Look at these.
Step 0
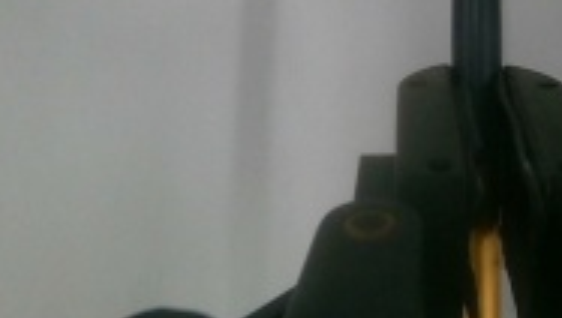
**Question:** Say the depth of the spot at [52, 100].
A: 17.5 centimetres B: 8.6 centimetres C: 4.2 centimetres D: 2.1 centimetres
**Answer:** A

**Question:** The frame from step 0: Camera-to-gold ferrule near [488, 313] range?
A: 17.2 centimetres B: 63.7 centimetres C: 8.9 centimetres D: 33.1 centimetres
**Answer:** C

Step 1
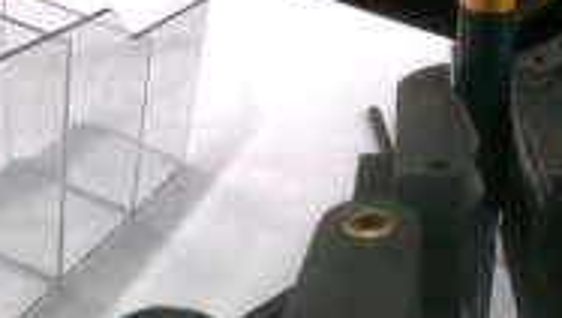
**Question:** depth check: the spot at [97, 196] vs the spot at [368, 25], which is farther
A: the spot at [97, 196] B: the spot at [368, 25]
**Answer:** B

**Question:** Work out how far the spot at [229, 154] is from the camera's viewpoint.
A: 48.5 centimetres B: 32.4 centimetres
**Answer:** B

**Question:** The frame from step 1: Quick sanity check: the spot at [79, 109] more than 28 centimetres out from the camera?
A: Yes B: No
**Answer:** B

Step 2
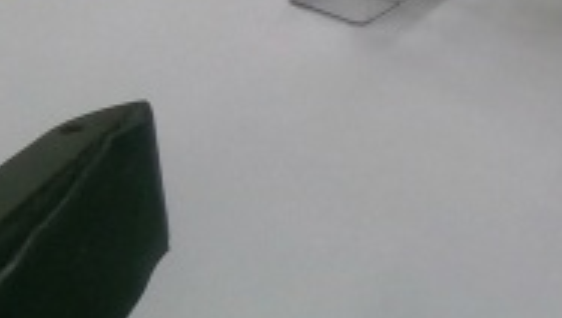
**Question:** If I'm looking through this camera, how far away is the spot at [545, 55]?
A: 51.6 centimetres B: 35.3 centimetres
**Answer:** B

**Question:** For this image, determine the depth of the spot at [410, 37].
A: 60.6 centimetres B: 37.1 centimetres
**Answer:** B

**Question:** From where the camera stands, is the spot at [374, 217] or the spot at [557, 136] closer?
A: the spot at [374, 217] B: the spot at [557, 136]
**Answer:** A

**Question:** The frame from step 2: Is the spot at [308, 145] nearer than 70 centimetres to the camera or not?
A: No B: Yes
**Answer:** B

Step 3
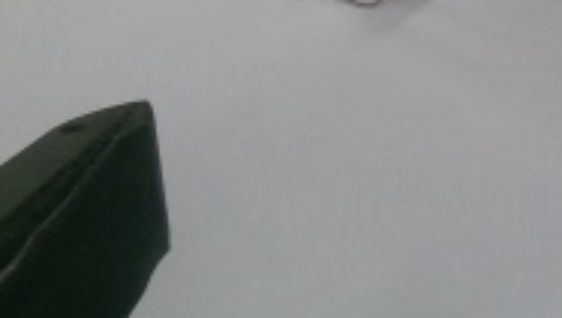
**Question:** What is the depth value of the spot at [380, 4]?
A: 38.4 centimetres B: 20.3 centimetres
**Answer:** A

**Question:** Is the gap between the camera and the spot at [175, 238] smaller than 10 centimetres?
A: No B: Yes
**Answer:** A

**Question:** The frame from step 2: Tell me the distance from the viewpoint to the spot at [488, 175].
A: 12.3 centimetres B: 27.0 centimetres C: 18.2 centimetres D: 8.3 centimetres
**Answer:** B

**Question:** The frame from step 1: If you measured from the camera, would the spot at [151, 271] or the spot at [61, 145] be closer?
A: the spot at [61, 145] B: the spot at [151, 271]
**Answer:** A

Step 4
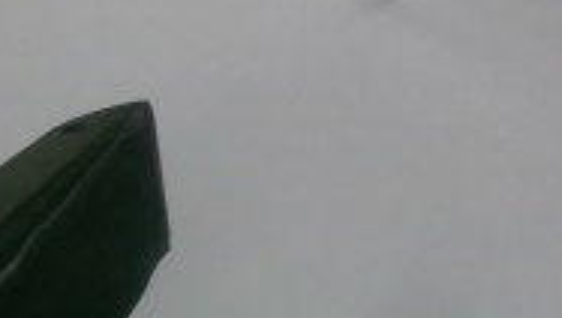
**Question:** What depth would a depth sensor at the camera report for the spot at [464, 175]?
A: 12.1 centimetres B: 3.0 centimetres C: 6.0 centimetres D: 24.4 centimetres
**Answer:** D

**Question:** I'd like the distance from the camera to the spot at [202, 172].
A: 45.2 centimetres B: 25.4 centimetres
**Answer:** B

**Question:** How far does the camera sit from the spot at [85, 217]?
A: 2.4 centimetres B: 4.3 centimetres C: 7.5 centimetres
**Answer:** C

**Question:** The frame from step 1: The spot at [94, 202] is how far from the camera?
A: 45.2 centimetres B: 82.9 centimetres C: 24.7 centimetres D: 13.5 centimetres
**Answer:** C

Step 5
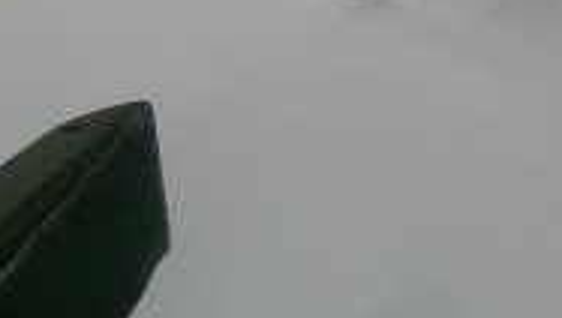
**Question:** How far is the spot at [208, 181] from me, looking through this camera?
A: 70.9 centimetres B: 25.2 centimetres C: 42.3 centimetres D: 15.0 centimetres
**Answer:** B

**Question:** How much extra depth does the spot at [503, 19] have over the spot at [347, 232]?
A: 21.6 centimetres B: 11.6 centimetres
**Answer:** B

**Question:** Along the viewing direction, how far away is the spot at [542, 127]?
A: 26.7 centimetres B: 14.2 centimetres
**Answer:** A

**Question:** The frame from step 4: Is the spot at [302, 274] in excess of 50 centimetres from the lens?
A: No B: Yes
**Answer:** A

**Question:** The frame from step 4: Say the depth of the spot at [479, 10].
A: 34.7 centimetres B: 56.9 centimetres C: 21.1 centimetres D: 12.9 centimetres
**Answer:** A

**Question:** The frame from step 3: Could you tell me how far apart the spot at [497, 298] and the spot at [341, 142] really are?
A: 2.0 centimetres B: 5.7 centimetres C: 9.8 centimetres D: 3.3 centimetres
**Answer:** C

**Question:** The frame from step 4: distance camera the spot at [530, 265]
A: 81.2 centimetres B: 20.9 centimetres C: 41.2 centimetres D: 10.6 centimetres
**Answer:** B

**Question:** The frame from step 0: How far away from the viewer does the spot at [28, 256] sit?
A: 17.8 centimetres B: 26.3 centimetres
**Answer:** A

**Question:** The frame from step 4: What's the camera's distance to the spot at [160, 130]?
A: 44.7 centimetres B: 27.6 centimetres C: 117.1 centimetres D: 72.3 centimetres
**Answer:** B

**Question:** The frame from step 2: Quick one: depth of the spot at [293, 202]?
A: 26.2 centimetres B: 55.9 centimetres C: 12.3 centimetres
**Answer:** A

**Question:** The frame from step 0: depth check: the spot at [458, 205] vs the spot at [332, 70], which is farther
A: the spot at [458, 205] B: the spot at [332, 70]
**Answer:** B

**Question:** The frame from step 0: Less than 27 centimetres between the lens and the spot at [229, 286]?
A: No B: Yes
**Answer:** B

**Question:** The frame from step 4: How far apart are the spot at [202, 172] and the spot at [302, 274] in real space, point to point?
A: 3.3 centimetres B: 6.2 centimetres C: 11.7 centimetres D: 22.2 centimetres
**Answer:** B

